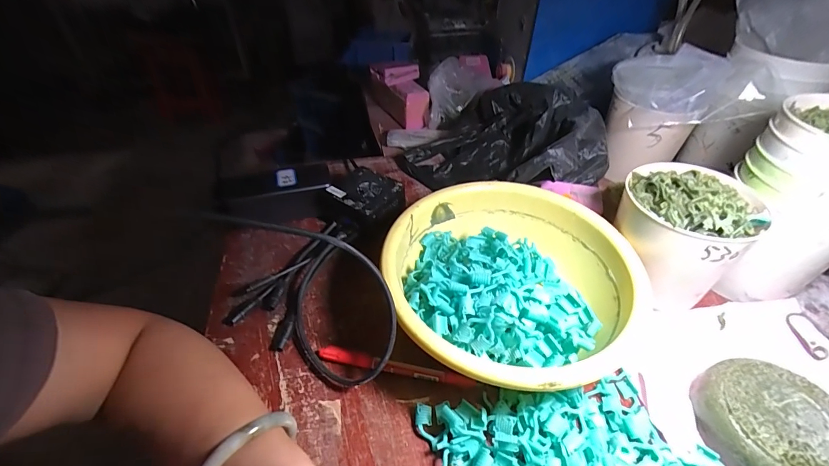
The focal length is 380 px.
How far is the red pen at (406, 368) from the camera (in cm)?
34.1
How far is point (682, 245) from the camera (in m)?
0.33
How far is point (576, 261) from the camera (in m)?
0.33
